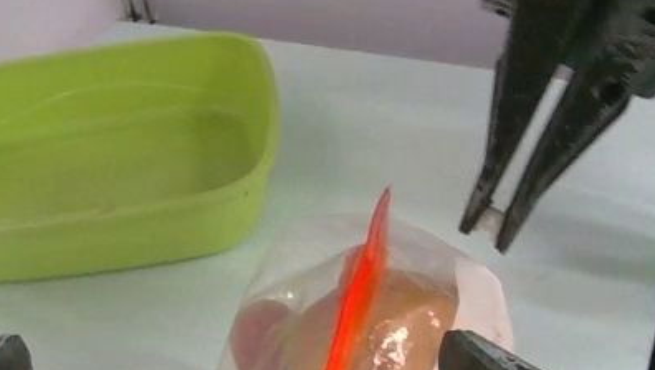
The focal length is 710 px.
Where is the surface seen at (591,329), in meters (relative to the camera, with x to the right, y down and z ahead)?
(0.178, 0.100, 0.501)

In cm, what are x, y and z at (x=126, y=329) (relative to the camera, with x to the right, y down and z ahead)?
(-15.3, 11.0, 52.0)

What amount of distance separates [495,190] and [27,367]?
19.3 cm

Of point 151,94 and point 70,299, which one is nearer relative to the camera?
point 70,299

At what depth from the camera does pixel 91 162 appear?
0.693 meters

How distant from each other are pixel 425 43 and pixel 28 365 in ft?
2.603

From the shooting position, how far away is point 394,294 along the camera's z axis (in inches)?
9.73

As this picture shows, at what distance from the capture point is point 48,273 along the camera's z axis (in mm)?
556

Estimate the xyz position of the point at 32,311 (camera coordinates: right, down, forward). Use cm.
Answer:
(-23.7, 10.0, 53.9)

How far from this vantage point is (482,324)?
0.259 metres

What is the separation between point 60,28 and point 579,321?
719mm

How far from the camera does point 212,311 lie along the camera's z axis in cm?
53.0

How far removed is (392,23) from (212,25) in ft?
0.873

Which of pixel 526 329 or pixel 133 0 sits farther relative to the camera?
pixel 133 0

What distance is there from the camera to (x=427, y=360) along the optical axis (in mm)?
236

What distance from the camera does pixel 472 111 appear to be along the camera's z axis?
72.3cm

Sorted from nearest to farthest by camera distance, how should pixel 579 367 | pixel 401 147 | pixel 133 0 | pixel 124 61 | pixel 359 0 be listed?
pixel 579 367 < pixel 401 147 < pixel 124 61 < pixel 359 0 < pixel 133 0

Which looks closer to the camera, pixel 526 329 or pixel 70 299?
pixel 526 329

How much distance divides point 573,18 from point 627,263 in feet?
1.203

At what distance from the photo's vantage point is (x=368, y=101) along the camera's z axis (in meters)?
0.747

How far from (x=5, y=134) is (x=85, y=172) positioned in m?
0.120

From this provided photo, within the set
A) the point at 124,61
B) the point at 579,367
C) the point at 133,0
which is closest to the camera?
the point at 579,367

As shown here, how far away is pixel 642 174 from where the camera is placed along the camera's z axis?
2.064ft
